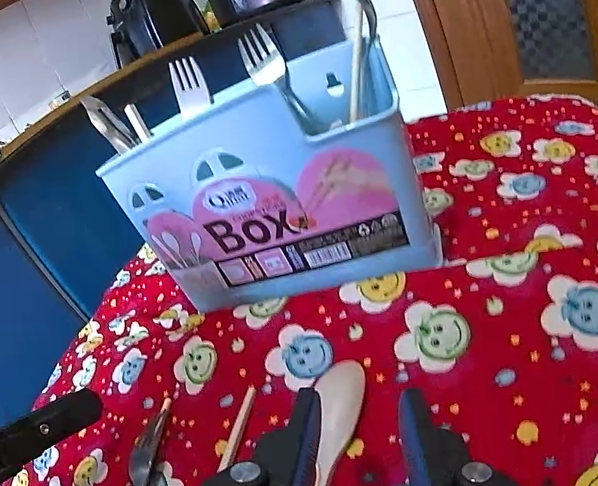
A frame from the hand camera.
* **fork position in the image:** 146,446
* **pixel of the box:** 261,215
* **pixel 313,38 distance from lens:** 45.7 inches
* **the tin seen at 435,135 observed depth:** not visible
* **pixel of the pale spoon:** 334,425
